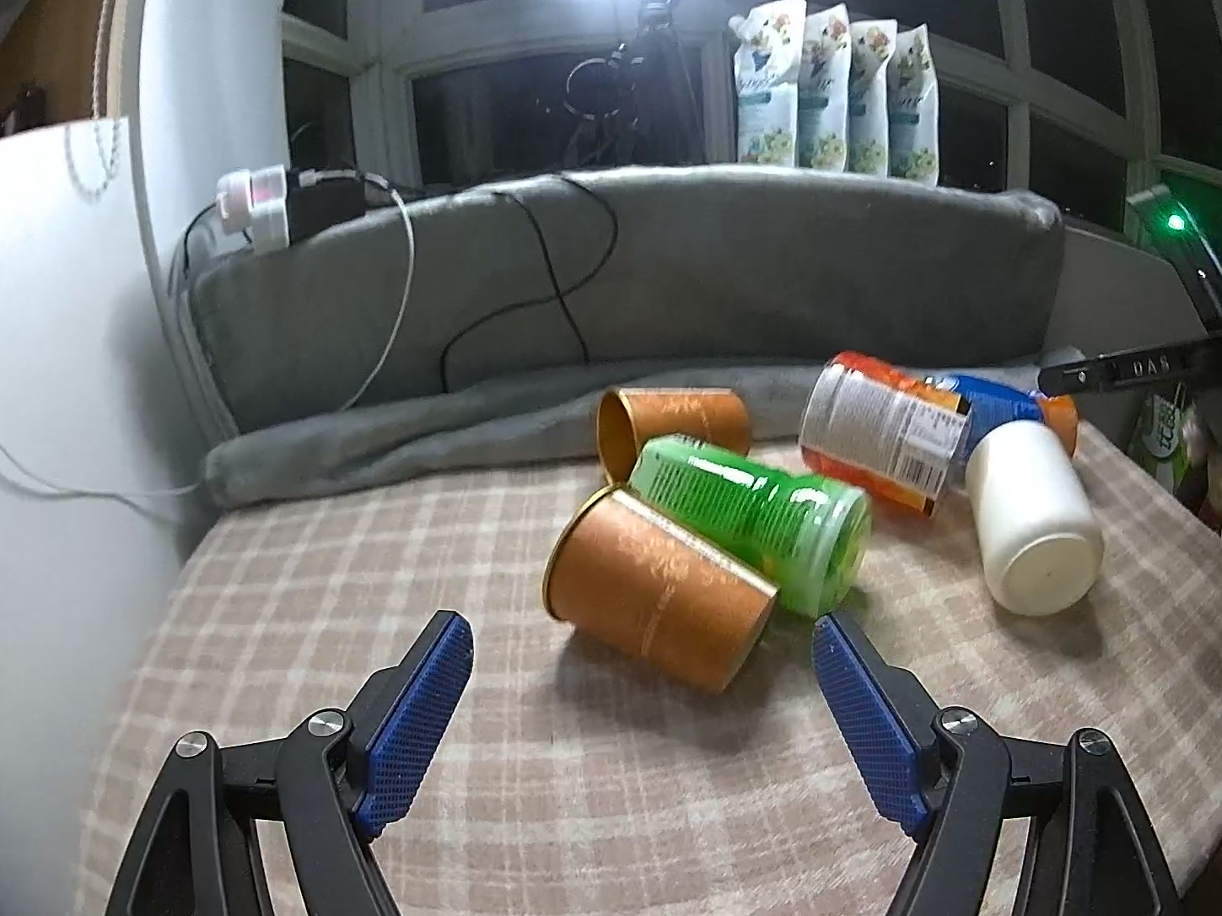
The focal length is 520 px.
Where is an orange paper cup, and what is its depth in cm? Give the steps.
Pixel: (632, 578)
Edges: (561, 535), (748, 653)
Size in pixels = sqrt((748 - 561)^2 + (653 - 535)^2) = 221 px
Actual size: about 8.5 cm
Distance from the camera = focal length * actual size / size in pixels = 520 * 8.5 / 221 = 20.0 cm
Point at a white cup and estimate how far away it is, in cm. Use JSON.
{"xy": [1039, 531], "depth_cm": 18.5}
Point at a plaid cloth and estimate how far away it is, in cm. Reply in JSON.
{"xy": [603, 821], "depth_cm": 15.7}
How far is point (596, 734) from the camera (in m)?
0.190
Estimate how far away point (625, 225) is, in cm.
32.9
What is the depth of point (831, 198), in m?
0.329
